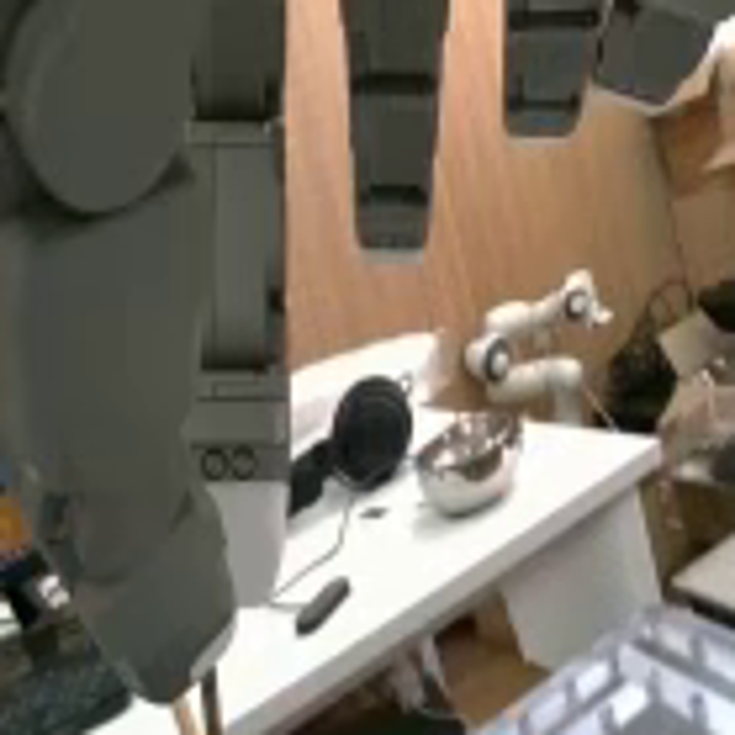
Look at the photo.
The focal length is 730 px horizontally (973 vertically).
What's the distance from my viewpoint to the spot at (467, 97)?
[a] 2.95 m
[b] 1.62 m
[a]
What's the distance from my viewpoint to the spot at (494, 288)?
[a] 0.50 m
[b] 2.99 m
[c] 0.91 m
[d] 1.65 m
[b]
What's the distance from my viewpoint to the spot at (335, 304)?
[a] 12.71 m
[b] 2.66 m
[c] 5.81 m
[b]
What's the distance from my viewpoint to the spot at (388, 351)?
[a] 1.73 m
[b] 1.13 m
[b]
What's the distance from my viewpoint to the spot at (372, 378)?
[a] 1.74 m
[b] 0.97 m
[b]
